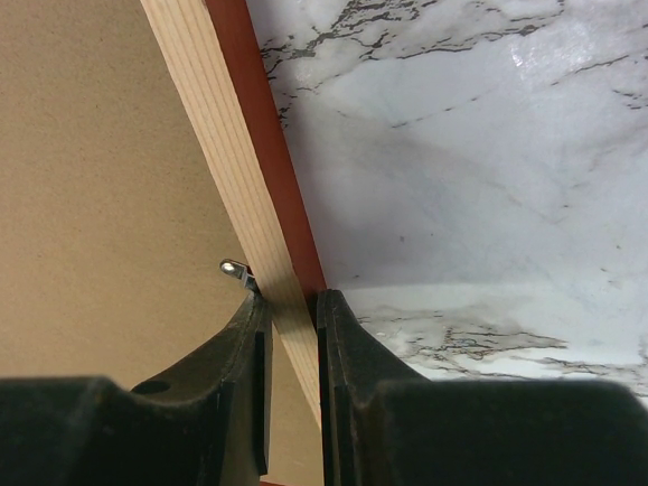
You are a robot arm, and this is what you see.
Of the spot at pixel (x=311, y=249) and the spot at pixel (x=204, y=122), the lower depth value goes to the spot at pixel (x=204, y=122).
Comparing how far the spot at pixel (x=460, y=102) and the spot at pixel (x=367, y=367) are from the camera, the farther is the spot at pixel (x=460, y=102).
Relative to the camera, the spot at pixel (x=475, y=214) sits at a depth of 12.3 cm.
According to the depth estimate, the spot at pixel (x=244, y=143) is 10.3 cm from the camera.
